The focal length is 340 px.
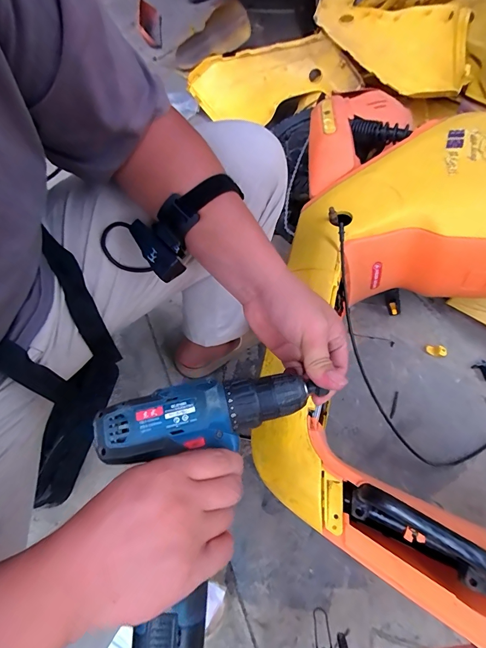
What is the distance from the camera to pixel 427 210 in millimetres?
609

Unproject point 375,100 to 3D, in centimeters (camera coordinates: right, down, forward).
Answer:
(32.8, -55.5, 85.2)

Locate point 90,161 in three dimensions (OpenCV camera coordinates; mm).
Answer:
(-144, -153, 323)

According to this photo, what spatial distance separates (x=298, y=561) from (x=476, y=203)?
69.7cm

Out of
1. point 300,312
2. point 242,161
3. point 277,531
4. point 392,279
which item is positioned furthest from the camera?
point 392,279

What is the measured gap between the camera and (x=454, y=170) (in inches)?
24.36

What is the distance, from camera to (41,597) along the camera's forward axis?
0.666ft

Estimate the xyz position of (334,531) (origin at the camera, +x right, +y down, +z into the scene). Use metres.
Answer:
(0.108, 0.245, 0.404)

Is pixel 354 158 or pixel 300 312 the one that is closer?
pixel 300 312

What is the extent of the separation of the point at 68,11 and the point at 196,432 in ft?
1.022

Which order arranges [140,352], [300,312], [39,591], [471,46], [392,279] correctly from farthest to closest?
[471,46] > [140,352] > [392,279] > [300,312] > [39,591]

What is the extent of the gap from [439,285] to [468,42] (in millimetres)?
817

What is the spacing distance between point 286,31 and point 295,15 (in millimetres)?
64

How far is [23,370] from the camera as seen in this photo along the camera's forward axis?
349 mm

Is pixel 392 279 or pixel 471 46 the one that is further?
pixel 471 46

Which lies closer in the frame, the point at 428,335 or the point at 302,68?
the point at 428,335

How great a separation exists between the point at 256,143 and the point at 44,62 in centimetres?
24.4

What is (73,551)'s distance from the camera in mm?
214

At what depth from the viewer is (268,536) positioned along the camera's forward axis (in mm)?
635

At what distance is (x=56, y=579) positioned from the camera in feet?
0.680

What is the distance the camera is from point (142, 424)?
27.6 centimetres

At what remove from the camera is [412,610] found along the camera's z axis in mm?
571

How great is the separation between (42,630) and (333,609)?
551mm
